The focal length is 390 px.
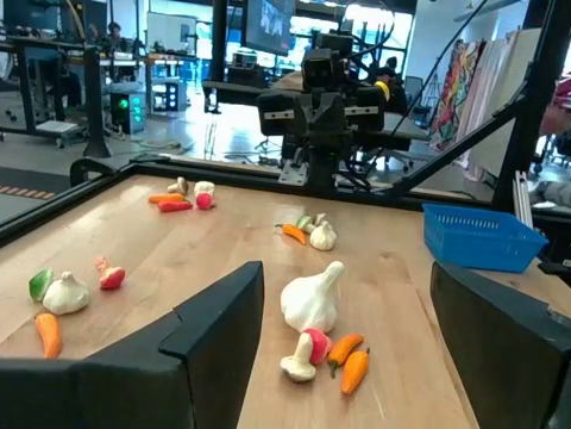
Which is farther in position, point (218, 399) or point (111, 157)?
point (111, 157)

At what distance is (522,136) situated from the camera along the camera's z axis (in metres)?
0.682

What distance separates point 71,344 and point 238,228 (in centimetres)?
28.9

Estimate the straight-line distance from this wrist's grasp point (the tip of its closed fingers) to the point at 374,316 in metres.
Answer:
0.316

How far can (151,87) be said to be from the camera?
15.430ft

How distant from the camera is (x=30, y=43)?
366.3 centimetres

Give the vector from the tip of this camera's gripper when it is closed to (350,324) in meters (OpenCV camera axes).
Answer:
(0.048, 0.091, 0.278)

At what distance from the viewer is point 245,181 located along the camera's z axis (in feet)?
2.502

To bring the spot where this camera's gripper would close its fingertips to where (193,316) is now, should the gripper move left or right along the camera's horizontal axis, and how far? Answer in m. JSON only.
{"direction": "left", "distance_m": 0.035}

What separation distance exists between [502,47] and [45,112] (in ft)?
13.724

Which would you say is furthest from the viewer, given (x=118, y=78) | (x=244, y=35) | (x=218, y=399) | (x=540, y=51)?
(x=118, y=78)

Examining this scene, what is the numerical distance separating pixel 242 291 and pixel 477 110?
2935mm

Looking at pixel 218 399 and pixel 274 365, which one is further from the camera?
pixel 274 365

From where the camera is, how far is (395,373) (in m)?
0.326

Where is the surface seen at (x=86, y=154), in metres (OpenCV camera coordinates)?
(-1.841, -0.557, 3.713)

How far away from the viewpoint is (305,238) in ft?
1.817

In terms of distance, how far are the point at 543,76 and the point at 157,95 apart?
479.2 centimetres

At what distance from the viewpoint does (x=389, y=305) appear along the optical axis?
424 mm

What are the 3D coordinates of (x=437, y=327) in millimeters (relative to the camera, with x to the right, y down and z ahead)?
(160, 118, 393)

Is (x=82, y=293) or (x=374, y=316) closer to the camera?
(x=82, y=293)

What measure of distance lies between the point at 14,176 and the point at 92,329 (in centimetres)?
327.4

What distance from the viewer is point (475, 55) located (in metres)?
2.794

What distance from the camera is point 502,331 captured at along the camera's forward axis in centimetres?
7.0

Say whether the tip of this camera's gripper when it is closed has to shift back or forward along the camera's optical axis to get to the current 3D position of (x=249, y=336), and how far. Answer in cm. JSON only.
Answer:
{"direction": "back", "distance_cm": 1.8}

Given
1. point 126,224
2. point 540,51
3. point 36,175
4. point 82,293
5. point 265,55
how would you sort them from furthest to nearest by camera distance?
1. point 36,175
2. point 265,55
3. point 540,51
4. point 126,224
5. point 82,293

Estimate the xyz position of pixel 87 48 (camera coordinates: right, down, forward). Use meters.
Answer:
(-1.777, -1.496, 3.604)
